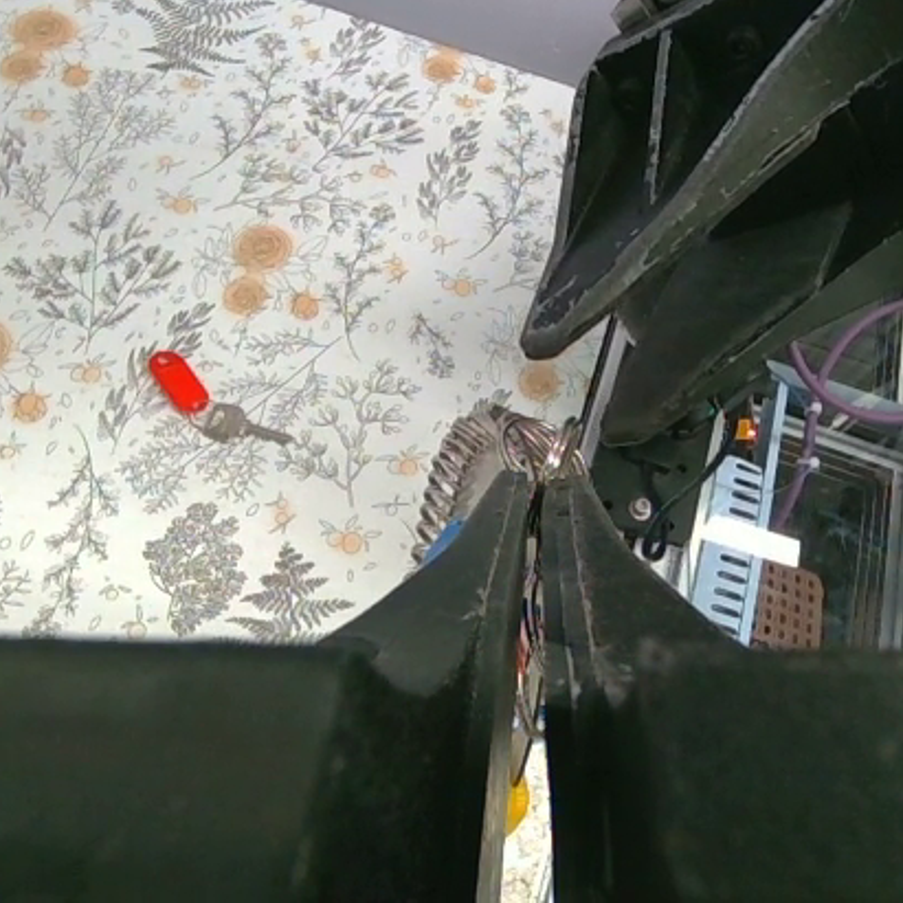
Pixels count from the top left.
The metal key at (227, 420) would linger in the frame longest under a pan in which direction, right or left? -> left
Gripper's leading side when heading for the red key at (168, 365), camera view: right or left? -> left
